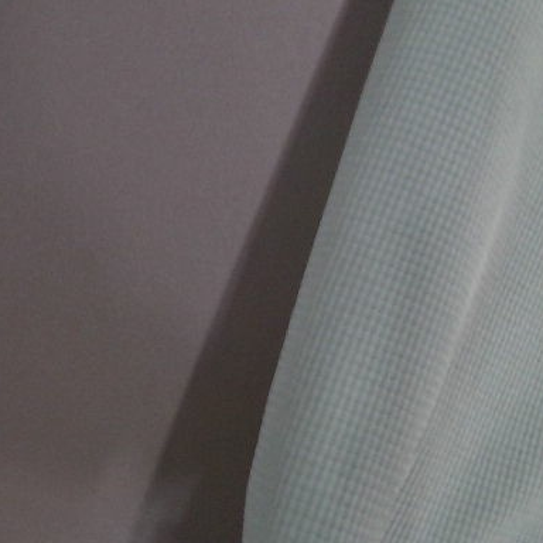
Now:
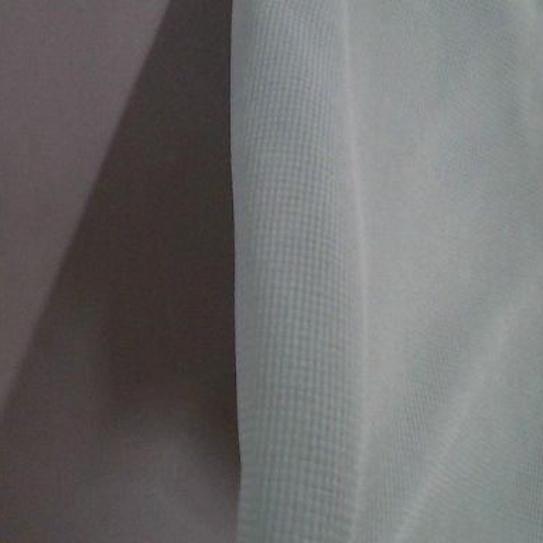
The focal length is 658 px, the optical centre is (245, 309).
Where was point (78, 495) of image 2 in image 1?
out of view
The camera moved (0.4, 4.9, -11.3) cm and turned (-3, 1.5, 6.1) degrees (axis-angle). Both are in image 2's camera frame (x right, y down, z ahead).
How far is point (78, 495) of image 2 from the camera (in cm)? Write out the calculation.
Match in image 1: out of view, so can't triangulate
Depth ≈ 27.2 cm
